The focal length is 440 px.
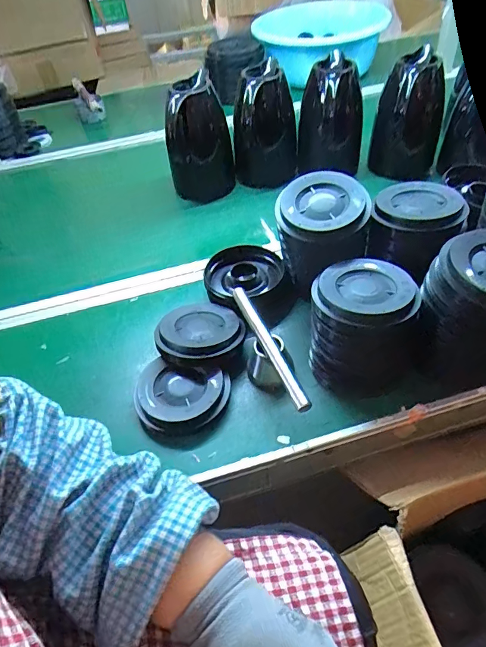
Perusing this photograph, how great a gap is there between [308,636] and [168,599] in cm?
8.8

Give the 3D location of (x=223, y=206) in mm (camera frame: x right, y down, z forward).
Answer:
(-40, -236, 880)

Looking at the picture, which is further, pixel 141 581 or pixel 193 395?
pixel 193 395

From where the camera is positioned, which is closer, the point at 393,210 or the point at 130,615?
the point at 130,615

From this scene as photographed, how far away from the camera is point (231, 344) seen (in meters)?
0.57

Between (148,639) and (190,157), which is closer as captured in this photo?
(148,639)

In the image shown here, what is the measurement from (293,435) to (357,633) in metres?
0.22

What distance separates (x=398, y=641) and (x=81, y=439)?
0.37 meters

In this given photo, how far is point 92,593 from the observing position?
274mm

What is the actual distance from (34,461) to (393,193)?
549mm

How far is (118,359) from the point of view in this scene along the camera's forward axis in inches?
24.43

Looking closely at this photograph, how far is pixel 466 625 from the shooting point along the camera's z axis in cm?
49.8

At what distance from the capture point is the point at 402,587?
43.9 cm

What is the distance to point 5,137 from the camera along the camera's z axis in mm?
1115

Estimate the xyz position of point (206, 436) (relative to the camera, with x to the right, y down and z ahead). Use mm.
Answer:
(-45, 140, 538)

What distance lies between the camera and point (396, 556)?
1.497 feet

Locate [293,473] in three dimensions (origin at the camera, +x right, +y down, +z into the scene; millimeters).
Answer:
(73, 218, 631)

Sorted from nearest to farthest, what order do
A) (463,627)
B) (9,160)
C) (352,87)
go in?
(463,627) → (352,87) → (9,160)

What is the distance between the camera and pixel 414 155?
2.863 ft

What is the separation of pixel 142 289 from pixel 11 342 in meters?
0.21

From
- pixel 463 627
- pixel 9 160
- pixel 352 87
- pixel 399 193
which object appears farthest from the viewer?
pixel 9 160

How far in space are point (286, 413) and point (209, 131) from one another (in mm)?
599

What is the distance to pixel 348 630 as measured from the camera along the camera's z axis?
320 millimetres
